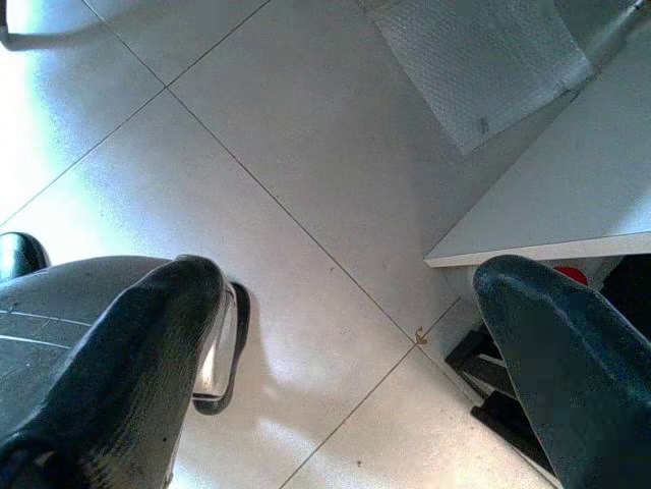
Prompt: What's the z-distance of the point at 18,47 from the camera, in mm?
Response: 609 mm

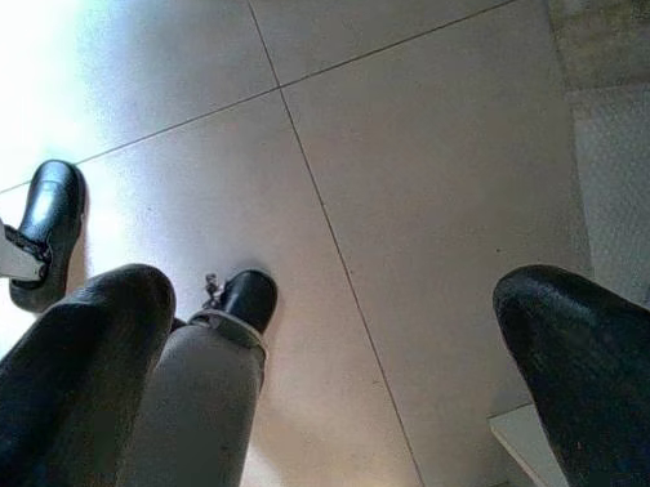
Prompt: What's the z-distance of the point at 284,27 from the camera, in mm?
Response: 612 mm

